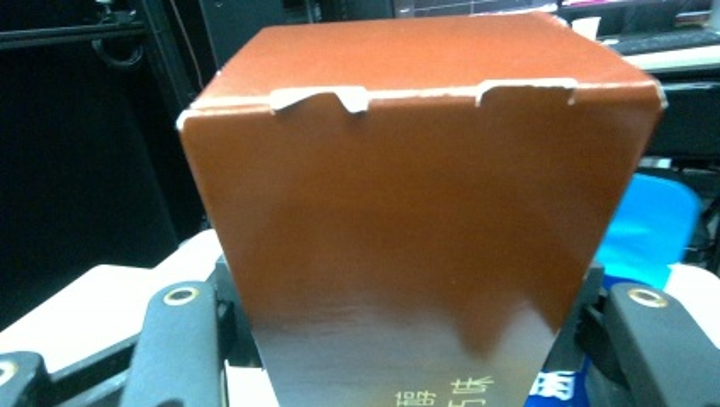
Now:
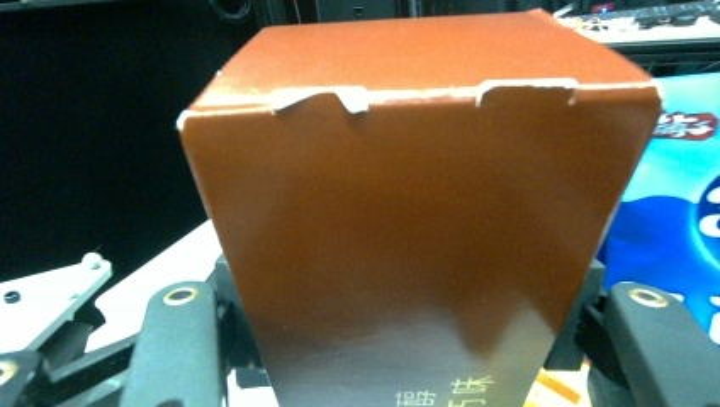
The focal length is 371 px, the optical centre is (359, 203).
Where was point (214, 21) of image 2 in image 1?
[102, 69]
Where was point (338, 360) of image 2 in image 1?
moved
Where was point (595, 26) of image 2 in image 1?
hidden
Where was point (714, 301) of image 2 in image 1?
hidden
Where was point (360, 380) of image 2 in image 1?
moved
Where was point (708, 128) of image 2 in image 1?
hidden
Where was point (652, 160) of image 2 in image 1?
hidden
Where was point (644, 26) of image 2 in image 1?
hidden
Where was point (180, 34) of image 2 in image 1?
[61, 84]
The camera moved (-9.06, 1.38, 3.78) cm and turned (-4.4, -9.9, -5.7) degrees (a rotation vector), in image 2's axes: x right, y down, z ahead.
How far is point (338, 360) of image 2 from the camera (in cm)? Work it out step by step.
Same point in image 1: it moved, so can't triangulate
Depth ≈ 7.6 cm
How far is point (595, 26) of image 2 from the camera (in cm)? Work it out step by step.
Same point in image 1: hidden, so can't triangulate
Depth ≈ 111.5 cm
